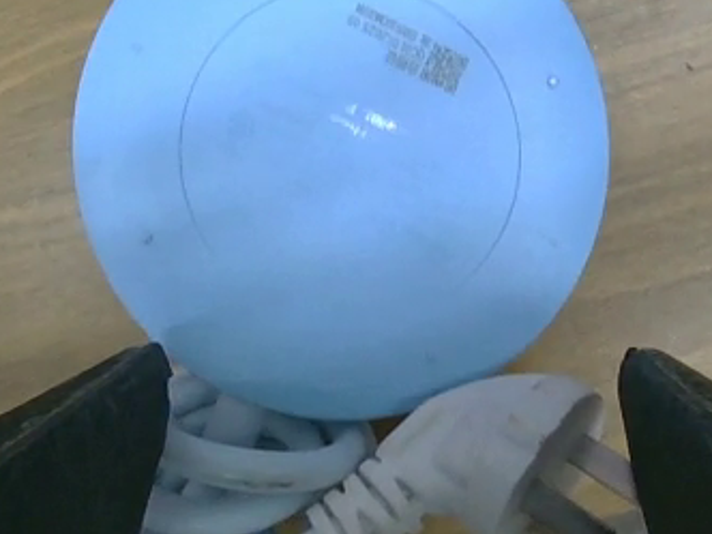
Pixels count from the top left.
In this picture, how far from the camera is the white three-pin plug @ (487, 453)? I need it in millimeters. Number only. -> 141
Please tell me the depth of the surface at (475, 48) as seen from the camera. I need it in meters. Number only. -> 0.155
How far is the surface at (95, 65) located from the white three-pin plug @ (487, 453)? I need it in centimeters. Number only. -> 9.8
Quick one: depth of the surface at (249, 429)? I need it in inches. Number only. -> 6.7
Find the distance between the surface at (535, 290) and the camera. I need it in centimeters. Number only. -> 16.2
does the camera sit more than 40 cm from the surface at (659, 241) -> no
